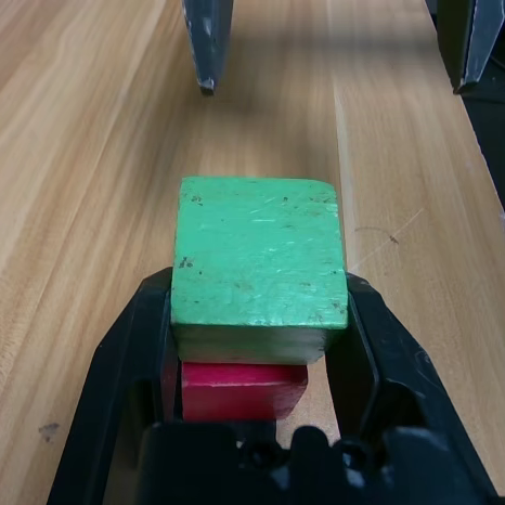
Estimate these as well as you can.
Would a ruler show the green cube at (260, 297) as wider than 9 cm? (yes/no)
No.
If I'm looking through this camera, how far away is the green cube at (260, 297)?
9.1 cm.
